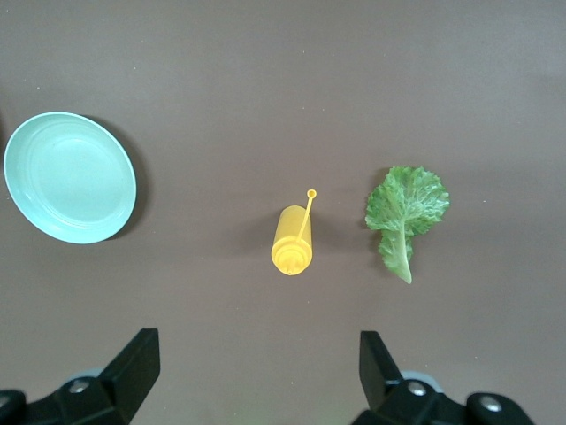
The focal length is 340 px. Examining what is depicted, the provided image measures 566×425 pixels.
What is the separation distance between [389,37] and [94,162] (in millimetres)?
462

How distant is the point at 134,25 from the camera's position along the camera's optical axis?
1.525 feet

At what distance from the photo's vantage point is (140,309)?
0.595 meters

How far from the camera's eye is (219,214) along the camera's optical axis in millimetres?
538

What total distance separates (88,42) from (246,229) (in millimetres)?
347

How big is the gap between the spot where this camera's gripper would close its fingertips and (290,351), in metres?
0.479

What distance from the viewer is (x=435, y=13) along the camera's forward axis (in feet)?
1.463

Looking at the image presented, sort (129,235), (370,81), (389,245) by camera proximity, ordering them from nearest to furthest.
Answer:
(370,81) → (389,245) → (129,235)

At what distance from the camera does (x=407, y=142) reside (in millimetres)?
493

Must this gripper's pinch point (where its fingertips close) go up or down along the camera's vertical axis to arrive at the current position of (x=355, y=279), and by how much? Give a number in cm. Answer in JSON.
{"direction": "down", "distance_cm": 4.7}

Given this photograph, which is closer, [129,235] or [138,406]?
[138,406]

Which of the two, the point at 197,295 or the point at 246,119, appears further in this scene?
the point at 197,295

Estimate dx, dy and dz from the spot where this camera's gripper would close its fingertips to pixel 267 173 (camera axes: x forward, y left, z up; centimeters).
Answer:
(35.2, 1.6, 12.0)

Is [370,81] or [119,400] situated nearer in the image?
[119,400]

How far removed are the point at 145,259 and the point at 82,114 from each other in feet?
0.794

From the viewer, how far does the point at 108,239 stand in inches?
22.01

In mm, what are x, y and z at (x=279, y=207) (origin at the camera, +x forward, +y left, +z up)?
(530, 10, 10)

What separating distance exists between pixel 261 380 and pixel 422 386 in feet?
1.935

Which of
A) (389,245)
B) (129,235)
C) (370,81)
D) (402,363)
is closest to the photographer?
(370,81)

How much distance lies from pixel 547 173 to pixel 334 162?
12.30 inches

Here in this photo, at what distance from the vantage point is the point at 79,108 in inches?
19.69

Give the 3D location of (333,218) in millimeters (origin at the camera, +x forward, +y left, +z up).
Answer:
(532, -75, -7)

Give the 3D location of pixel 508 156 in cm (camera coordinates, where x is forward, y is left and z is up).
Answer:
(49.3, -32.4, 8.4)

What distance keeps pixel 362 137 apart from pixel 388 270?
218mm

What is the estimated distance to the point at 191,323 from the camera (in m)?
0.599

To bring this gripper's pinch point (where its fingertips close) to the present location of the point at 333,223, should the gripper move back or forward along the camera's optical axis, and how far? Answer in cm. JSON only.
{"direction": "forward", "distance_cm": 37.0}

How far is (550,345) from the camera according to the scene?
57.9cm
